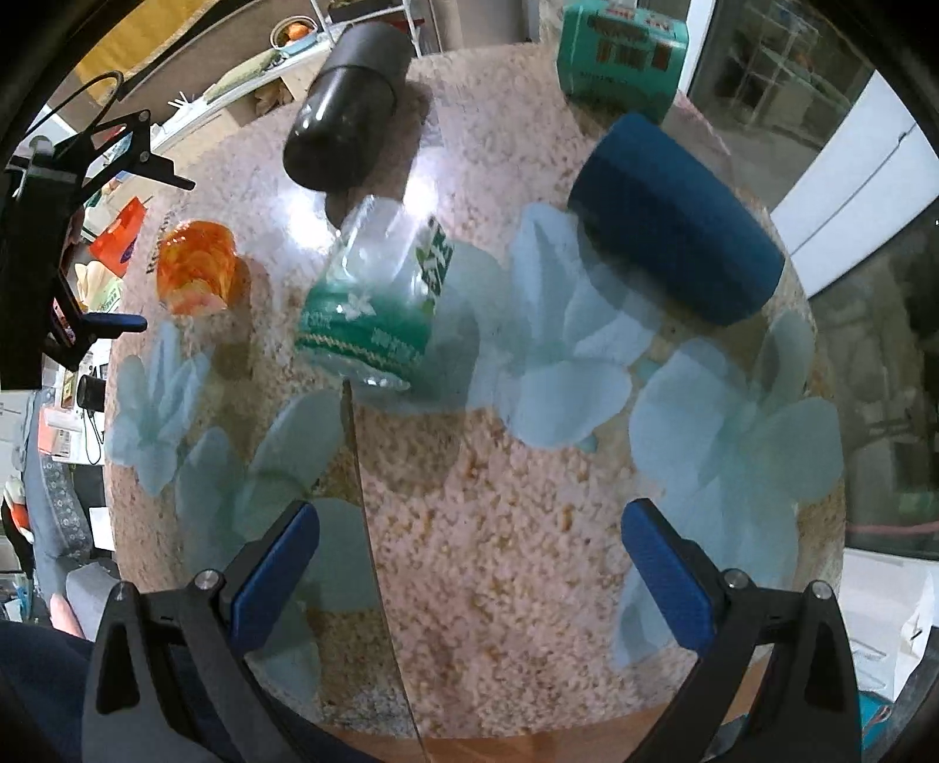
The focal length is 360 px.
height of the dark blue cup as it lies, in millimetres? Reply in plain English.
In this pose, the height of the dark blue cup is 74 millimetres.
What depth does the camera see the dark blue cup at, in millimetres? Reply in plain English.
The camera depth at the dark blue cup is 137 millimetres.
